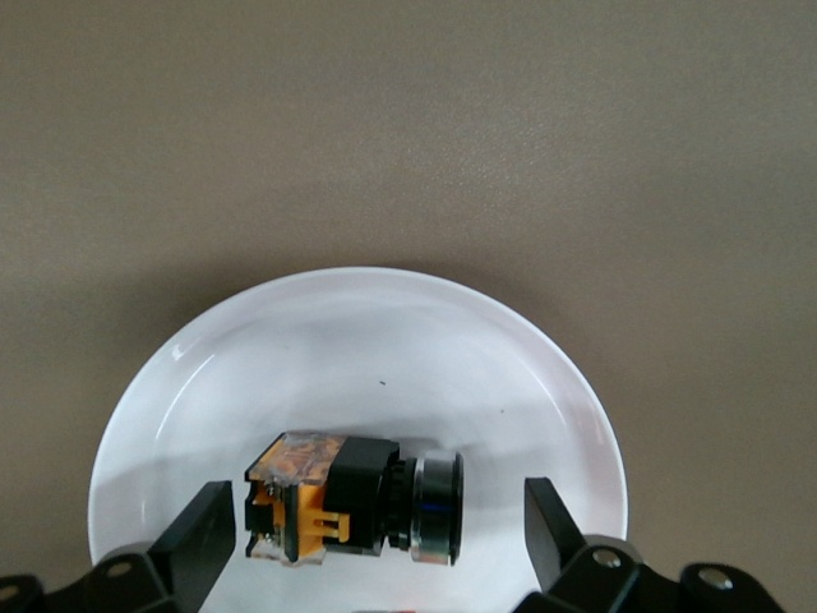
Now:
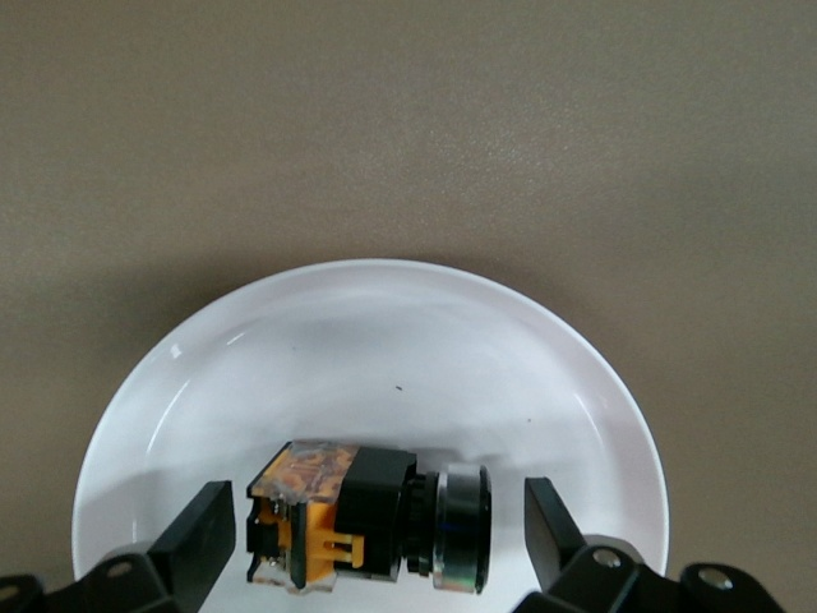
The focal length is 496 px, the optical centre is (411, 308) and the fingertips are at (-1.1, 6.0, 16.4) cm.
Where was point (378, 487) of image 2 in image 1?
[362, 472]
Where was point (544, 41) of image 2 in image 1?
[508, 71]
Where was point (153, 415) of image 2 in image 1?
[159, 410]
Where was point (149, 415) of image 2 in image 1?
[156, 410]
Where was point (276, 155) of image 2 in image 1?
[268, 172]
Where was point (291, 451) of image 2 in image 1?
[285, 441]
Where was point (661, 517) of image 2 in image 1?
[621, 498]
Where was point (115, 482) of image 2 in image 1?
[126, 469]
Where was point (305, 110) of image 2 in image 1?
[294, 131]
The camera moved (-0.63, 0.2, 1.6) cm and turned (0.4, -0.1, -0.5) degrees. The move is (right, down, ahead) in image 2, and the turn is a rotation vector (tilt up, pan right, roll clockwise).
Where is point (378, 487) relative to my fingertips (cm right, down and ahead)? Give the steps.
Same point in image 1: (362, 472)
Lens distortion: small
Without the rotation = (362, 472) rotated by (-0.4, 0.1, 0.5) degrees = (361, 475)
Disparity in x = 361 - 378 = -17 px
Pixels from centre = 361 - 411 = -50 px
Depth = (focal length * move right - pixels from centre * move ahead) / disparity = (496 * (-0.63) - (-50) * 1.6) / (-17) = (-312.48 - (-80)) / (-17) = -232.48 / (-17) = 13.7 cm
Right of the camera = (x - centre x) * depth / focal length = (378 - 411) * 13.7 / 496 = -0.9 cm
Down from the camera = (y - centre y) * depth / focal length = (487 - 308) * 13.7 / 496 = 4.9 cm
Offset = (right, down, depth) - fingertips = (-0.9, 4.9, 13.7) - (-1.1, 6.0, 16.4) = (0.2, -1.1, -2.7) cm
Is that point where the fingertips would close? maybe
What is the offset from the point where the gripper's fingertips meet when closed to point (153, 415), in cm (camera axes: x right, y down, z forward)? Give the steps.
Same point in image 1: (159, 410)
Lens distortion: small
Without the rotation = (159, 410) rotated by (-0.4, 0.1, 0.5) degrees = (159, 411)
Disparity in x = 159 - 153 = 6 px, too small to triangulate
Depth: about 15.5 cm
Right of the camera = (x - centre x) * depth / focal length = (153 - 411) * 15.5 / 496 = -8.1 cm
Down from the camera = (y - centre y) * depth / focal length = (415 - 308) * 15.5 / 496 = 3.3 cm
Offset = (right, down, depth) - fingertips = (-8.1, 3.3, 15.5) - (-1.1, 6.0, 16.4) = (-7.0, -2.7, -0.9) cm
Is that point where the fingertips would close? no
